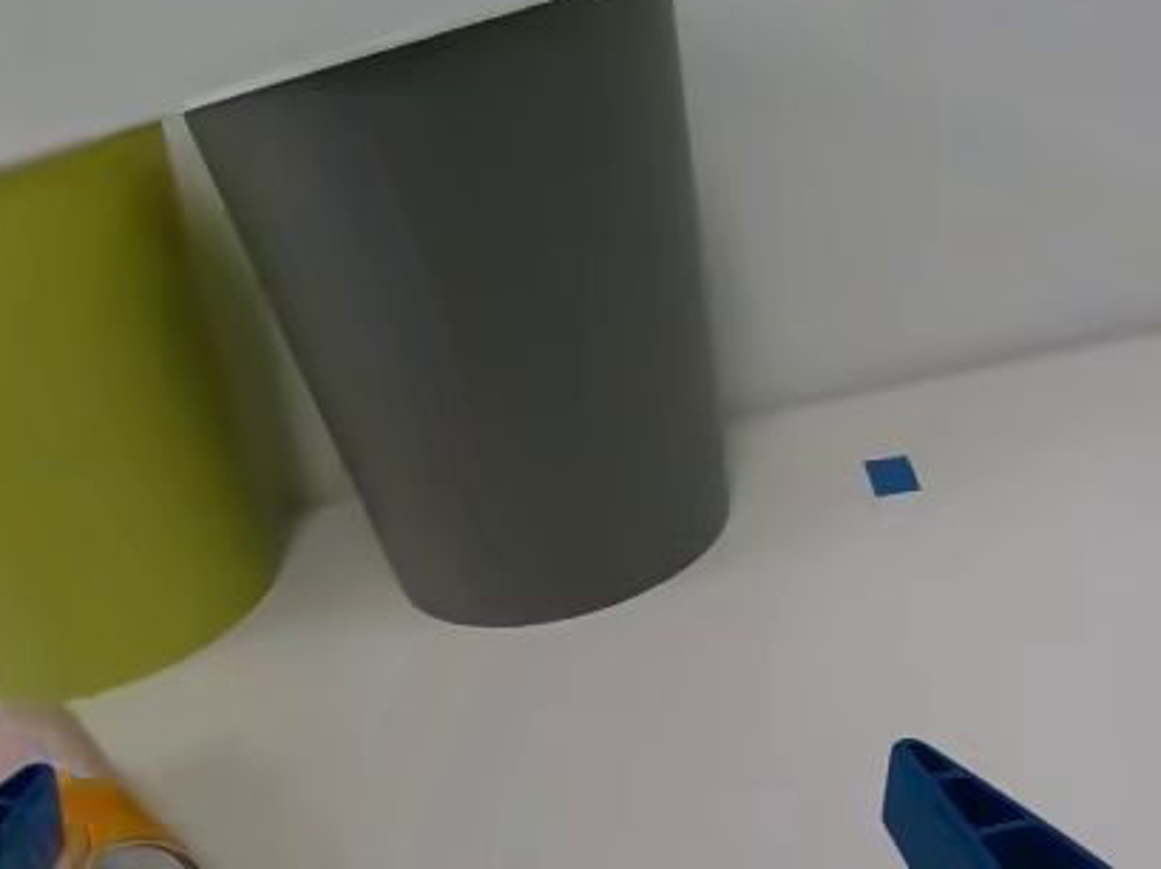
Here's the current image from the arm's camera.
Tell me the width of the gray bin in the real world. About 162 mm
